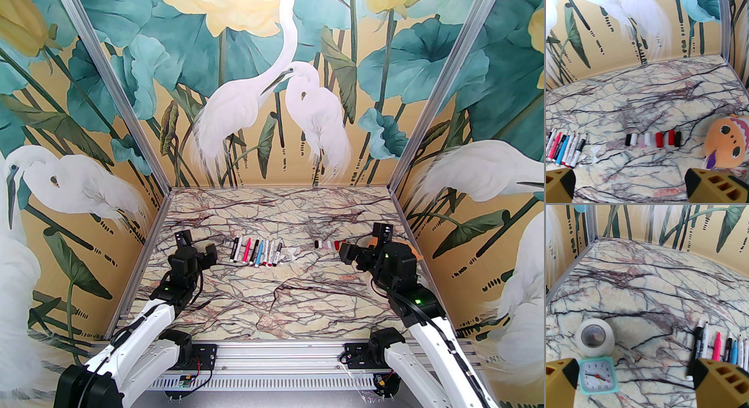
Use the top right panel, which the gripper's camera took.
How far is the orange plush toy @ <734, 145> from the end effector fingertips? 215 millimetres
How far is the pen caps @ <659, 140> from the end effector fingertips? 245 millimetres
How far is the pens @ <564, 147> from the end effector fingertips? 400 millimetres
